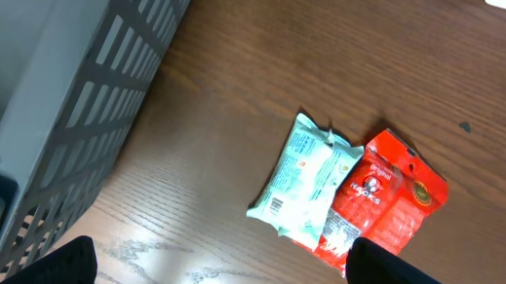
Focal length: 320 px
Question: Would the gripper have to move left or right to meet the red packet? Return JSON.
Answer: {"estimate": "right"}

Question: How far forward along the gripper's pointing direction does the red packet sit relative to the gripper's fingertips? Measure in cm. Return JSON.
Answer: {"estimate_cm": 20.7}

